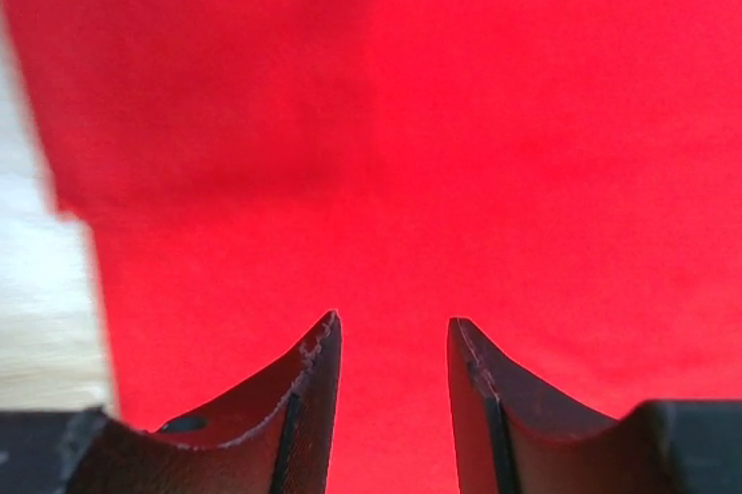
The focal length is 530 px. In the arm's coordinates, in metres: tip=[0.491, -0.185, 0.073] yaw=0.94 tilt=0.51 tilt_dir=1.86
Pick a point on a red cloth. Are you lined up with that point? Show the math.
Red cloth: pixel (560, 140)
Going straight down, the gripper lands at: (349, 244)
Gap right in the picture ~ 0.083 m
Gap up in the picture ~ 0.034 m
Picture right, in the arm's axes = (cos(yaw), sin(yaw)) = (cos(0.94), sin(0.94)) = (0.590, 0.808)
Picture up, in the arm's axes = (-sin(yaw), cos(yaw)) = (-0.808, 0.590)
Move = gap right * picture right + gap up * picture up = 0.083 * (0.590, 0.808) + 0.034 * (-0.808, 0.590) = (0.021, 0.087) m
Goal = tip + move = (0.491, -0.185) + (0.021, 0.087) = (0.512, -0.098) m
Length of the move = sqrt(0.021**2 + 0.087**2) = 0.089 m
Lined up (within 0.02 m)? 0.089 >= 0.02, so no
